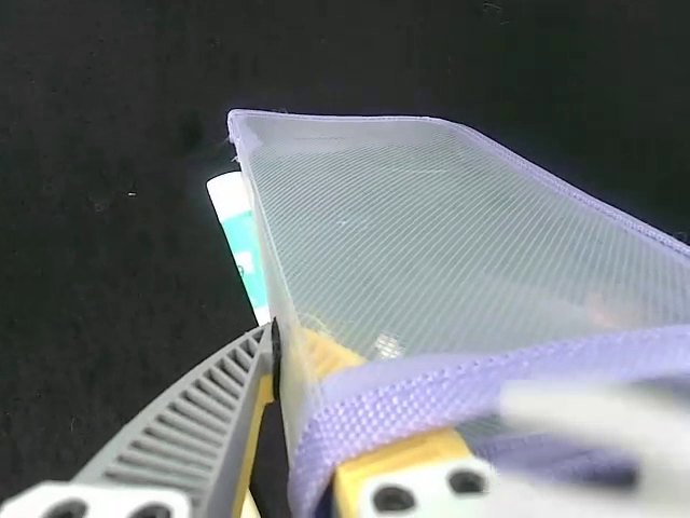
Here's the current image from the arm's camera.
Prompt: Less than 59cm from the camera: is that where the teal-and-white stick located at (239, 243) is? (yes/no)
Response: yes

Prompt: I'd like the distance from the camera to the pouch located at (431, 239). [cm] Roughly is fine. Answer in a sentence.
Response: The pouch located at (431, 239) sits about 23cm away.

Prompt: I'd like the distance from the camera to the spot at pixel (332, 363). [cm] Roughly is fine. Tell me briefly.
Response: 10cm.

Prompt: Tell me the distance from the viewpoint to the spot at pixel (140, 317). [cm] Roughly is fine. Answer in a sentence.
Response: It's about 26cm away.

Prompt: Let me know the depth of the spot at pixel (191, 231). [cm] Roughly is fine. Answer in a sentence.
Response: The camera is 26cm from the spot at pixel (191, 231).

